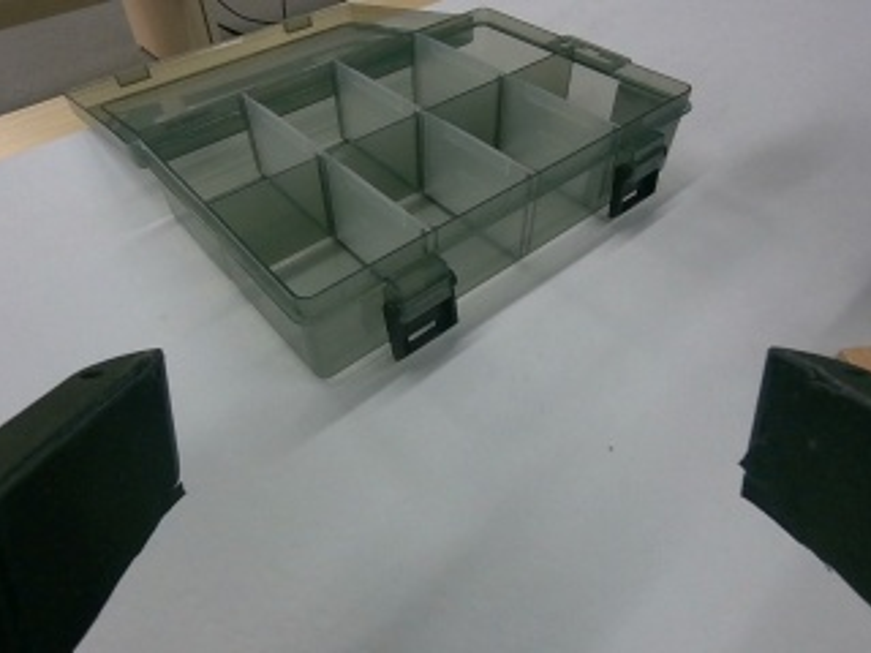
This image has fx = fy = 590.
Teleop here, how wide is the black latch located at 420,308 so I can set the jaws? Tell me briefly.

For the black latch located at 420,308, the width is 28 millimetres.

How far off is the black latch located at 420,308 from whoever took this picture? Tell me briefly.

The black latch located at 420,308 is at a depth of 193 millimetres.

